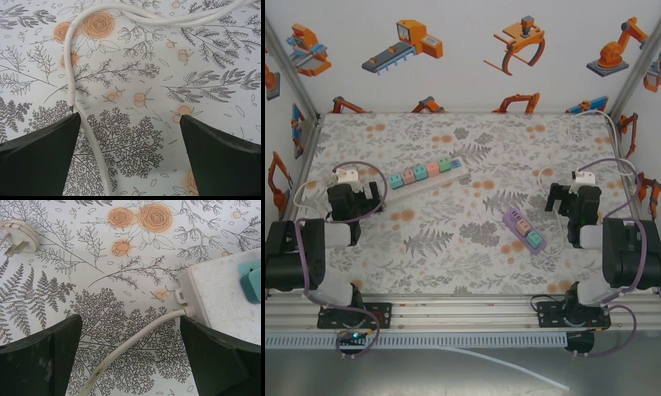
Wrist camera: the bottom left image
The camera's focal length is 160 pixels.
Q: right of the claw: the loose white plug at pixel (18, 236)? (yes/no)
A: no
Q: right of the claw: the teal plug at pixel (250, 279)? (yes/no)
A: yes
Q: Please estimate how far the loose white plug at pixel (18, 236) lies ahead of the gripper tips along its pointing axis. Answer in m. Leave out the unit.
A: 0.069
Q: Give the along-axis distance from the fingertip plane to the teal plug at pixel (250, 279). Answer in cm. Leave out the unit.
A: 1.3
